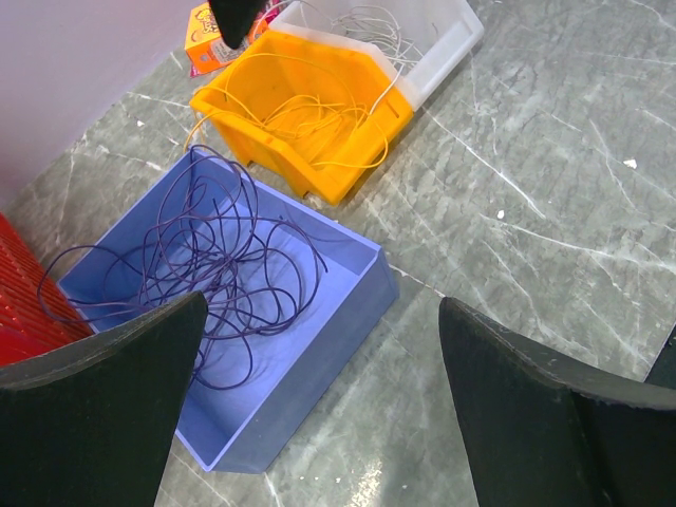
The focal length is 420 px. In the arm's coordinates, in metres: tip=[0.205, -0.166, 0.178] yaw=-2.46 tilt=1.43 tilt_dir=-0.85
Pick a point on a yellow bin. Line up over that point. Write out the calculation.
Yellow bin: at (292, 110)
Going straight down, the gripper lands at: (399, 404)
Error right in the image ≈ -0.100 m
Error up in the image ≈ 0.327 m
Image right, in the arm's axes = (cos(yaw), sin(yaw)) = (cos(-2.46), sin(-2.46)) = (-0.777, -0.630)
Image up, in the arm's axes = (-sin(yaw), cos(yaw)) = (0.630, -0.777)
Move = error right · image right + error up · image up = -0.100 · (-0.777, -0.630) + 0.327 · (0.630, -0.777) = (0.284, -0.191) m
New position = tip + move = (0.205, -0.166) + (0.284, -0.191) = (0.489, -0.357) m
Length of the move = √(0.284² + (-0.191)²) = 0.342 m
Lined up before the move (within 0.02 m)? 0.342 ≥ 0.02, so no
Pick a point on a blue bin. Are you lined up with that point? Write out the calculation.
Blue bin: at (336, 327)
Going straight down, the gripper lands at: (399, 404)
Error right in the image ≈ -0.029 m
Error up in the image ≈ 0.038 m
Image right, in the arm's axes = (cos(yaw), sin(yaw)) = (cos(-2.46), sin(-2.46)) = (-0.777, -0.630)
Image up, in the arm's axes = (-sin(yaw), cos(yaw)) = (0.630, -0.777)
Move = error right · image right + error up · image up = -0.029 · (-0.777, -0.630) + 0.038 · (0.630, -0.777) = (0.046, -0.011) m
New position = tip + move = (0.205, -0.166) + (0.046, -0.011) = (0.251, -0.177) m
Length of the move = √(0.046² + (-0.011)²) = 0.047 m
Lined up (within 0.02 m)? 0.047 ≥ 0.02, so no
